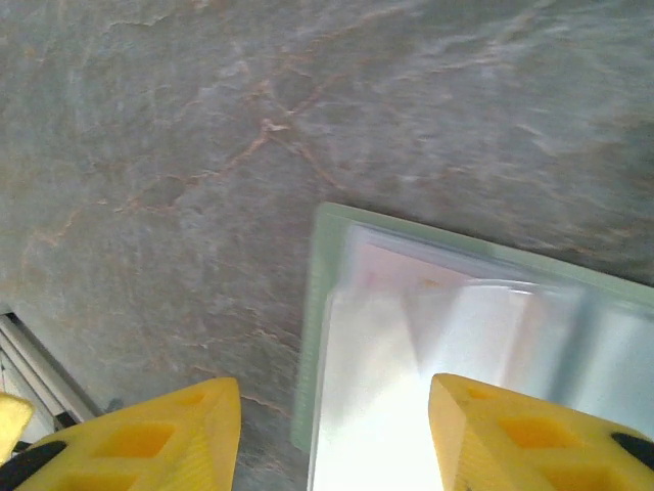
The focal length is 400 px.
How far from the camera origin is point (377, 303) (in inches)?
5.55

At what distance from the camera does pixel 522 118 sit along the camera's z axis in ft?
0.340

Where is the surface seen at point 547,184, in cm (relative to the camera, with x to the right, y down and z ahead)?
(5.6, -1.5, 10.3)

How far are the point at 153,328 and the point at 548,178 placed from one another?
0.232 meters

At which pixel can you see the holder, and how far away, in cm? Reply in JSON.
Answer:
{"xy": [319, 307], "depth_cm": 15.8}

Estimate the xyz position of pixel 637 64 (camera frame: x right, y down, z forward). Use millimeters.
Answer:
(68, -39, 88)

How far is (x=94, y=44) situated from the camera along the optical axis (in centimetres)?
24.1

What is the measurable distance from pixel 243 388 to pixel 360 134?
137mm

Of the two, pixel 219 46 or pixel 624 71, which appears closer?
pixel 624 71

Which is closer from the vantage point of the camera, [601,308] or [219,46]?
[601,308]

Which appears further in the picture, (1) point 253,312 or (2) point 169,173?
(2) point 169,173

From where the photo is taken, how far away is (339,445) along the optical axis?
162 mm

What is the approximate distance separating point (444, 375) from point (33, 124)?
0.382 metres

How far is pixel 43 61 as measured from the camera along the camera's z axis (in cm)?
29.3

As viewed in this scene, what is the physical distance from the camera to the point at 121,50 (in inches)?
8.75

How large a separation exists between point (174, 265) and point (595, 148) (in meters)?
0.199

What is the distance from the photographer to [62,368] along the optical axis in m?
0.377

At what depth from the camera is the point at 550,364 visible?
0.106 metres
